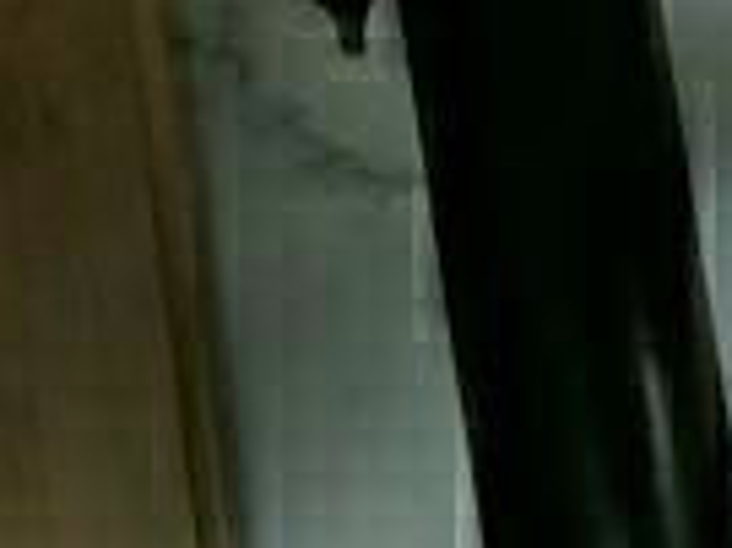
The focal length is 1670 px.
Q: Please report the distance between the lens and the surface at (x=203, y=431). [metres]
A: 0.216 metres
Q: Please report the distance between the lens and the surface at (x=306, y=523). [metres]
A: 0.225 metres
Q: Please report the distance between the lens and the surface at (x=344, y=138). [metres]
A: 0.233 metres
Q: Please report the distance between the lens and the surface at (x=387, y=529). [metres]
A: 0.224 metres
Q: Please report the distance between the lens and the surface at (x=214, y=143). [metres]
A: 0.235 metres
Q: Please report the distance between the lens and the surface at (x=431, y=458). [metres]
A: 0.225 metres
